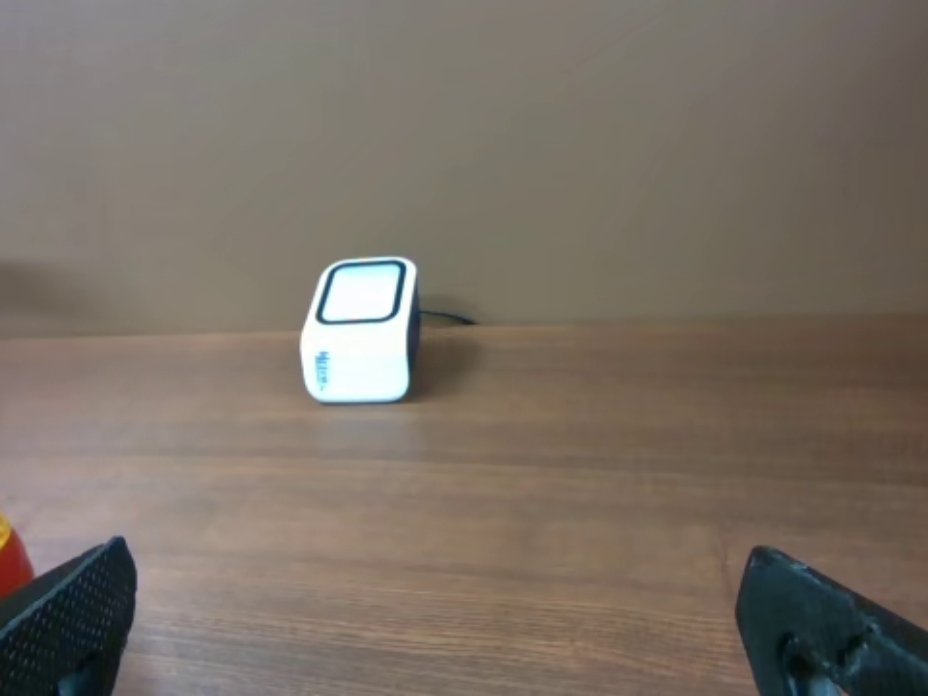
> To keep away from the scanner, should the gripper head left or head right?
Right.
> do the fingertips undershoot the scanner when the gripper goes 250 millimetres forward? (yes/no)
Yes.
